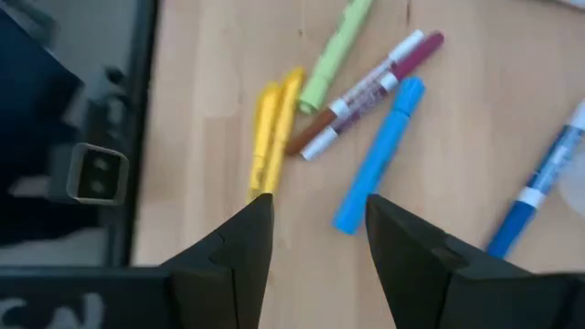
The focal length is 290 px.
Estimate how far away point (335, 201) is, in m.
0.22
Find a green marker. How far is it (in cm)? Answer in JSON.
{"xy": [307, 105], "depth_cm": 22.8}
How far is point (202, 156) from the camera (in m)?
0.25
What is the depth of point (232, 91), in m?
0.26
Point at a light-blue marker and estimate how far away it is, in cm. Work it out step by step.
Location: (411, 91)
Edges: (342, 230), (418, 78)
Size in pixels = √((418 − 342)² + (230 − 78)²) = 170 px
Real size ≈ 12.1 cm
Depth = focal length × real size / size in pixels = 290 × 12.1 / 170 = 20.6 cm
